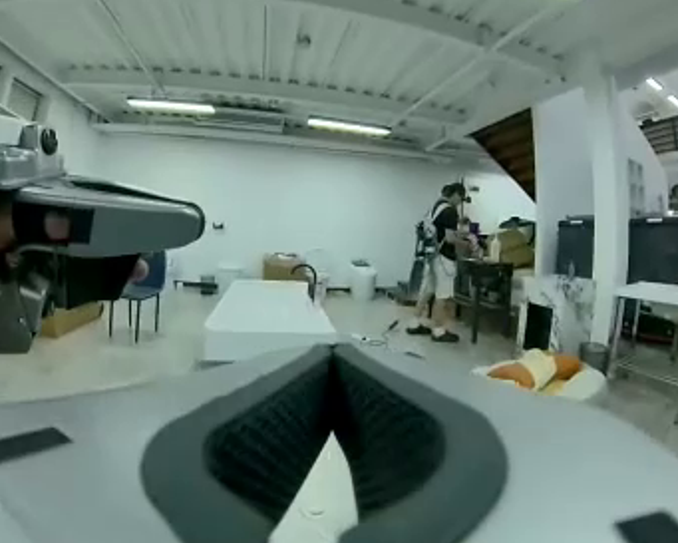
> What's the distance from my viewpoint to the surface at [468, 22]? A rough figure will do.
It's roughly 187 centimeters from the lens.
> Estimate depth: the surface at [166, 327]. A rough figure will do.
Roughly 308 centimeters from the viewpoint.
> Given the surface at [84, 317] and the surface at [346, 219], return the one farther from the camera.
My answer is the surface at [346, 219].
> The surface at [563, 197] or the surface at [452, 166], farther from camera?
The surface at [452, 166] is farther.
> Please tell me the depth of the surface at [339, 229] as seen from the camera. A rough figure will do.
The depth is 523 centimeters.
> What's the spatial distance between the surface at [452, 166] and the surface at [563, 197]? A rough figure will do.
Looks like 294 centimeters.
